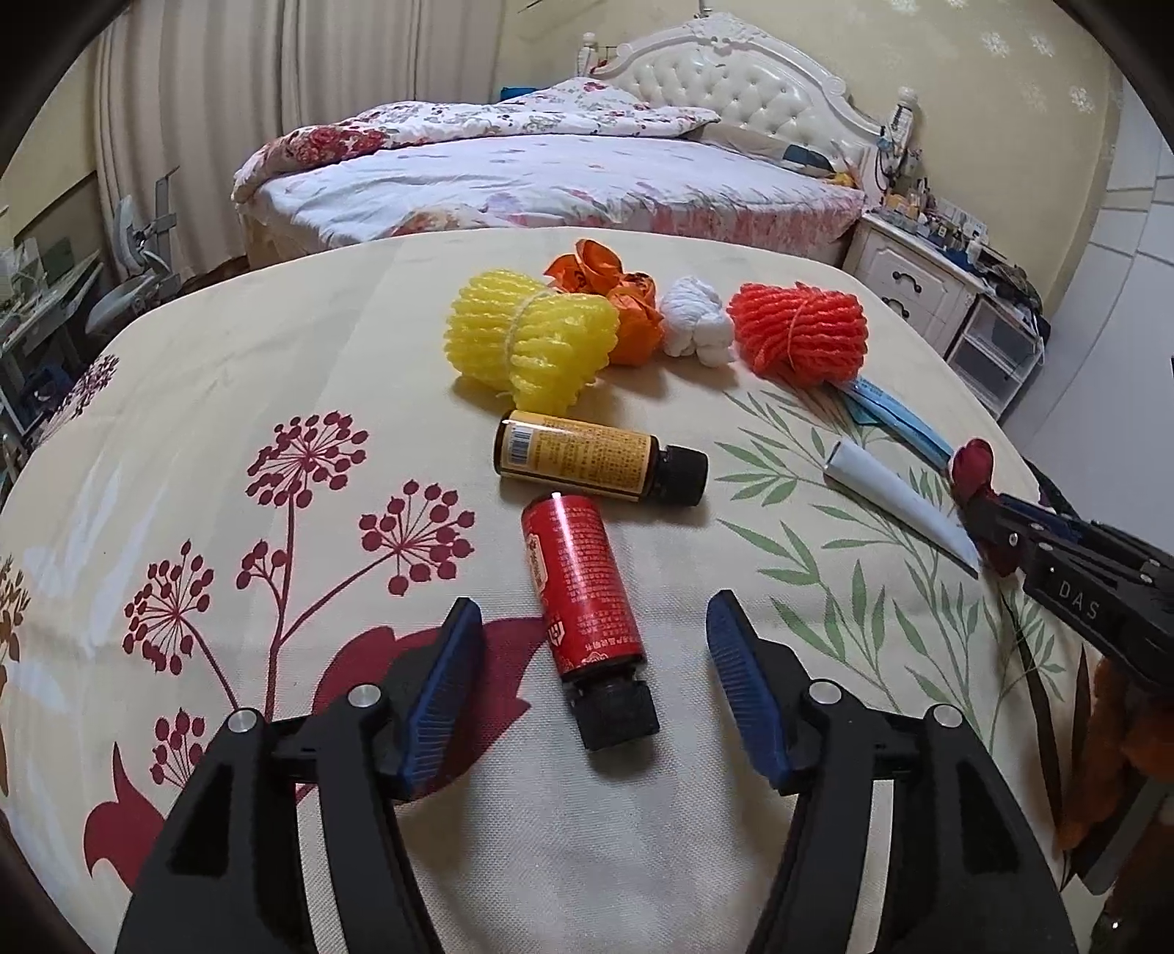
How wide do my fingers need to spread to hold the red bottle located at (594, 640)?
2.2 cm
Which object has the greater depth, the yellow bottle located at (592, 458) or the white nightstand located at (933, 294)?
The white nightstand
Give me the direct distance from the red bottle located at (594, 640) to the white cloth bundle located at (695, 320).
15.4 cm
